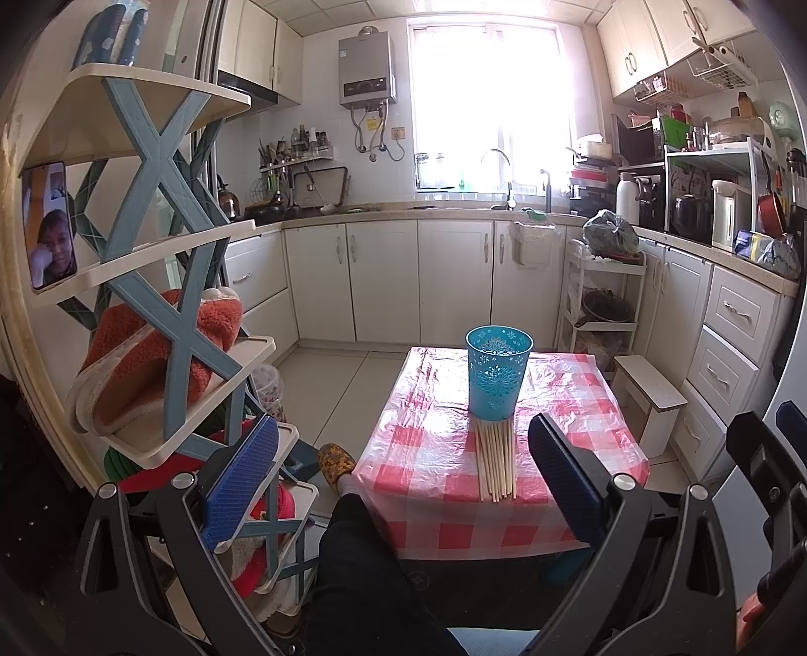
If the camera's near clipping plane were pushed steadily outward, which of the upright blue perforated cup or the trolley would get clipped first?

The upright blue perforated cup

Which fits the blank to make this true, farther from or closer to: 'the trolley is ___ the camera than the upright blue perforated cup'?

Farther from

